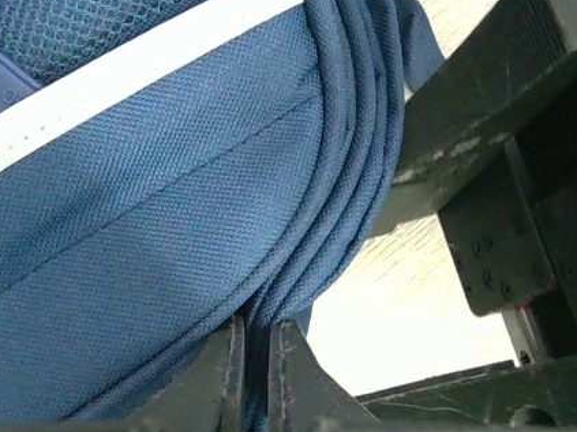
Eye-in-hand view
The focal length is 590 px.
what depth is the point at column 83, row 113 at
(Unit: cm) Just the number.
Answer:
11.6
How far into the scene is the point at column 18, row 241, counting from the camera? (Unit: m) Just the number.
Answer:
0.118
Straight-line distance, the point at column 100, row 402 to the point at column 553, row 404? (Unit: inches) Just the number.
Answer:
3.8
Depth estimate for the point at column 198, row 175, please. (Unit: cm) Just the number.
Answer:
12.8
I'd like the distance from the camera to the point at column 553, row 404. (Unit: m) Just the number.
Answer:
0.123
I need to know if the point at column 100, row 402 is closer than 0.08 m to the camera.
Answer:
No
